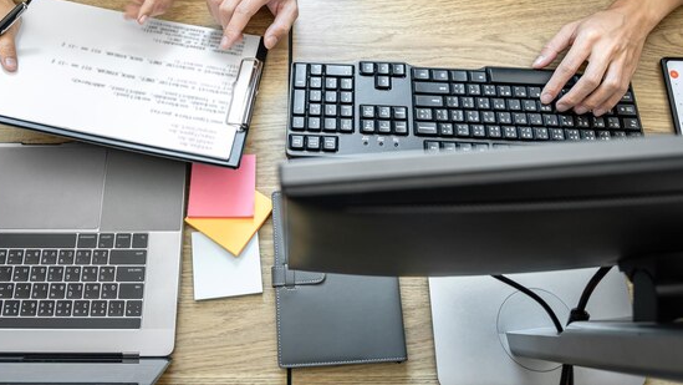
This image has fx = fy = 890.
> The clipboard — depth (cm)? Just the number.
98.0
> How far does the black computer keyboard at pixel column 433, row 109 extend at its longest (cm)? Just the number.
39.7
